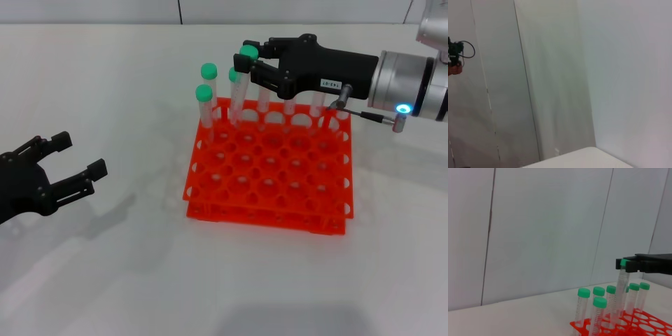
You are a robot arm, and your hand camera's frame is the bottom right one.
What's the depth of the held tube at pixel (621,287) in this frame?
About 367mm
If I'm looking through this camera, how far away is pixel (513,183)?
About 476mm
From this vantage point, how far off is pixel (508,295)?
About 545mm
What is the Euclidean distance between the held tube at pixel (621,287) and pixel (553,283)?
About 298mm
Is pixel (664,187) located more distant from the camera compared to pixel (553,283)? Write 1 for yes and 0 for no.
1
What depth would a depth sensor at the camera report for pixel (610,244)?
About 760mm
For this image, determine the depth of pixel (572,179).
About 576mm
